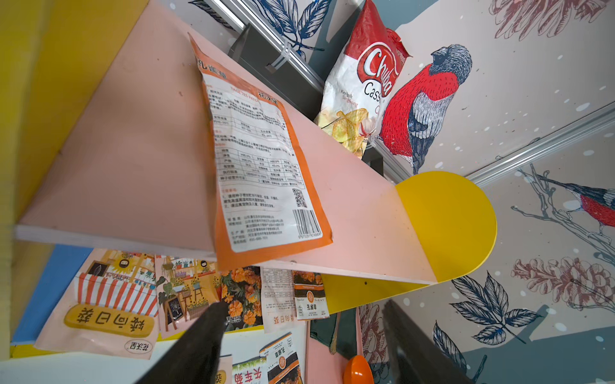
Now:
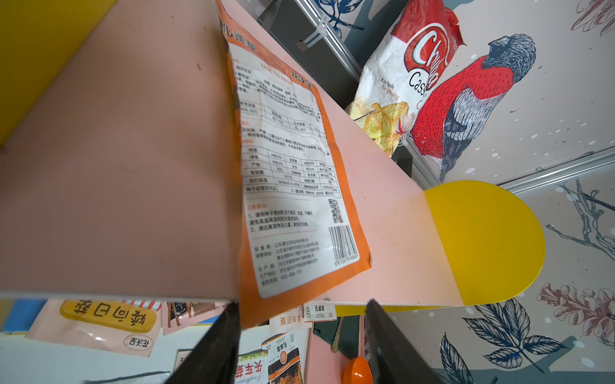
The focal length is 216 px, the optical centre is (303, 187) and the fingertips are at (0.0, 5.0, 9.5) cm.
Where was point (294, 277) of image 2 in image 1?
[260, 240]
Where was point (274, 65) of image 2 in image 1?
[242, 88]
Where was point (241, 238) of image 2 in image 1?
[217, 211]
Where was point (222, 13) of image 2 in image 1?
[197, 52]
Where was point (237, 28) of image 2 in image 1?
[210, 62]
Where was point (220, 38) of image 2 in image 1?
[196, 71]
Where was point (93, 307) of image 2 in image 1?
[95, 316]
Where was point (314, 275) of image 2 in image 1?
[278, 242]
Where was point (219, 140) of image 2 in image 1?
[198, 144]
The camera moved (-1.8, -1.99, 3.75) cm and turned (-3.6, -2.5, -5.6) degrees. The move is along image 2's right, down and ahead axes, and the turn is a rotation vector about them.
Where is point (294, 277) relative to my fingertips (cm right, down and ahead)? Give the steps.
Match in image 1: (260, 240)
Lens distortion: small
With the camera's turn undone = (260, 240) rotated by (3.6, 2.5, 5.6) degrees = (266, 222)
Parallax in y = 222 - 277 = -55 px
Pixels from centre = 222 - 187 = 35 px
Depth = (focal length × move down - pixels from centre × move ahead) / parallax = (216 × (-1.99) - 35 × 3.75) / (-55) = (-429.84 - 131.25) / (-55) = -561.09 / (-55) = 10.2 cm
Right of the camera ≈ -0.4 cm
Down from the camera ≈ 4.0 cm
From the fingertips = (right, down, depth) - fingertips = (-0.4, 4.0, 10.2) - (0.0, 5.0, 9.5) = (-0.4, -1.0, 0.7) cm
Is that point where the fingertips would close? maybe
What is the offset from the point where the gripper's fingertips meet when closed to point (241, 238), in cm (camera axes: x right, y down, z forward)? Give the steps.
Match in image 1: (217, 211)
Lens distortion: small
With the camera's turn undone = (217, 211) rotated by (3.6, 2.5, 5.6) degrees = (227, 189)
Parallax in y = 189 - 238 = -49 px
Pixels from centre = 189 - 187 = 2 px
Depth = (focal length × move down - pixels from centre × move ahead) / parallax = (216 × (-1.99) - 2 × 3.75) / (-49) = (-429.84 - 7.5) / (-49) = -437.34 / (-49) = 8.9 cm
Right of the camera = (x - centre x) × depth / focal length = (241 - 303) × 8.9 / 216 = -2.6 cm
Down from the camera = (y - centre y) × depth / focal length = (238 - 187) × 8.9 / 216 = 2.1 cm
From the fingertips = (right, down, depth) - fingertips = (-2.6, 2.1, 8.9) - (0.0, 5.0, 9.5) = (-2.6, -2.9, -0.6) cm
Is that point where the fingertips would close? no
